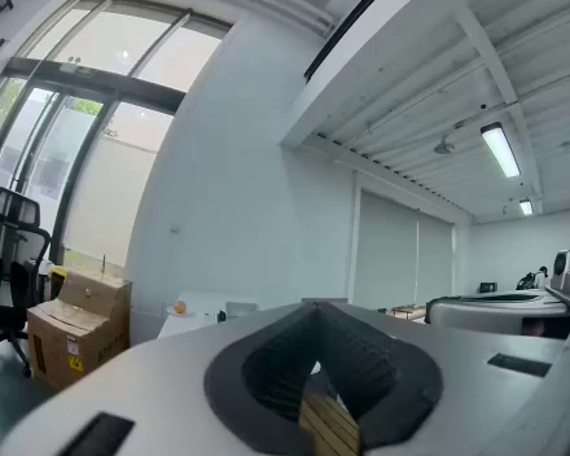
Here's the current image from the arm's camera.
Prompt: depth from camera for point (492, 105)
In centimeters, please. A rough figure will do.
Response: 94

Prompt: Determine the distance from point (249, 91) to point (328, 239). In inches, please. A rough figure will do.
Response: 79

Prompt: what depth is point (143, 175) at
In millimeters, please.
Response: 1858

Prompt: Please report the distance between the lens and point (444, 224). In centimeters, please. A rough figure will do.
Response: 374

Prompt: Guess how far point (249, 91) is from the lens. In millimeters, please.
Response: 2024

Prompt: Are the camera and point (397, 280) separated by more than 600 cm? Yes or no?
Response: No.

